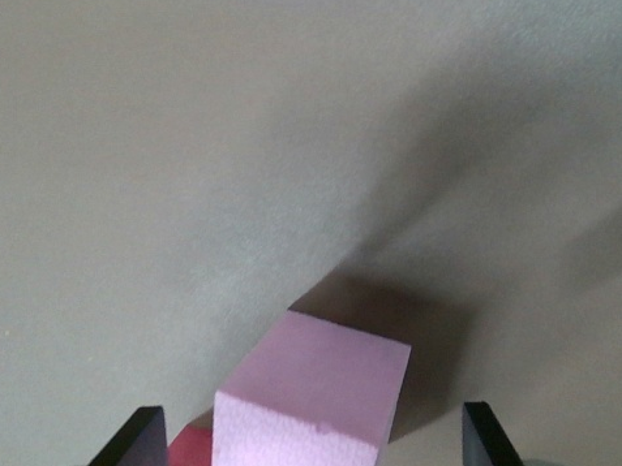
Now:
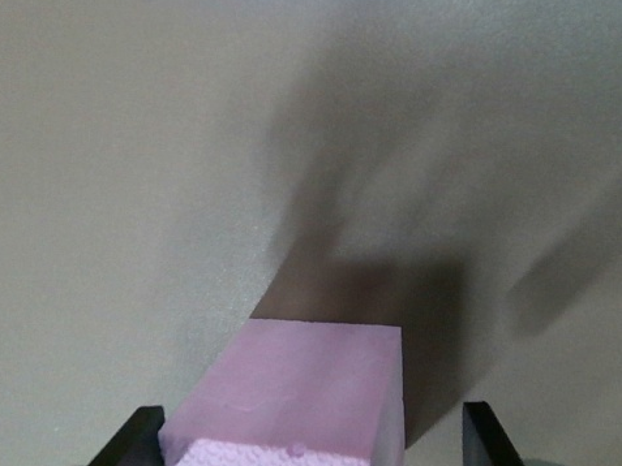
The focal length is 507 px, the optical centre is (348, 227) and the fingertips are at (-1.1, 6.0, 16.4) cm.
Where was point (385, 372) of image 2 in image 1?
[395, 381]
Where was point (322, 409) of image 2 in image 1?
[346, 399]
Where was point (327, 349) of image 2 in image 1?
[351, 351]
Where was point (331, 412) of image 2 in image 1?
[353, 403]
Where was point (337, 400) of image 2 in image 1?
[357, 393]
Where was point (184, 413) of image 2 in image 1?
[234, 380]
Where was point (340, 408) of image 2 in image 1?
[360, 401]
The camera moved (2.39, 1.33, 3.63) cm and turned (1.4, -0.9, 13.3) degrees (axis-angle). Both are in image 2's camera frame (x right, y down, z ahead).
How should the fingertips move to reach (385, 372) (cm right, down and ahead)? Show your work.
Same point in image 1: (395, 381)
Lens distortion: small
Without the rotation = (395, 381) rotated by (-1.4, 0.9, -13.3) degrees = (439, 379)
Parallax in x = 439 - 385 = 54 px
Pixels from centre = 439 - 348 = 91 px
Depth = (focal length * move right - pixels from centre * move ahead) / parallax = (507 * 2.39 - 91 * 3.63) / 54 = (1211.73 - 330.33) / 54 = 881.4 / 54 = 16.3 cm
Right of the camera = (x - centre x) * depth / focal length = (385 - 348) * 16.3 / 507 = 1.2 cm
Down from the camera = (y - centre y) * depth / focal length = (372 - 227) * 16.3 / 507 = 4.7 cm
From the fingertips = (right, down, depth) - fingertips = (1.2, 4.7, 16.3) - (-1.1, 6.0, 16.4) = (2.3, -1.3, -0.1) cm
Between the fingers? maybe
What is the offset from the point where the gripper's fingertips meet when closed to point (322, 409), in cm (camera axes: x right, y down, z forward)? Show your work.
Same point in image 1: (346, 399)
Lens distortion: small
Without the rotation = (346, 399) rotated by (-1.4, 0.9, -13.3) degrees = (395, 408)
Parallax in x = 395 - 322 = 73 px
Pixels from centre = 395 - 348 = 47 px
Depth = (focal length * move right - pixels from centre * move ahead) / parallax = (507 * 2.39 - 47 * 3.63) / 73 = (1211.73 - 170.61) / 73 = 1041.12 / 73 = 14.3 cm
Right of the camera = (x - centre x) * depth / focal length = (322 - 348) * 14.3 / 507 = -0.7 cm
Down from the camera = (y - centre y) * depth / focal length = (409 - 227) * 14.3 / 507 = 5.1 cm
From the fingertips = (right, down, depth) - fingertips = (-0.7, 5.1, 14.3) - (-1.1, 6.0, 16.4) = (0.4, -0.9, -2.1) cm
Between the fingers? maybe
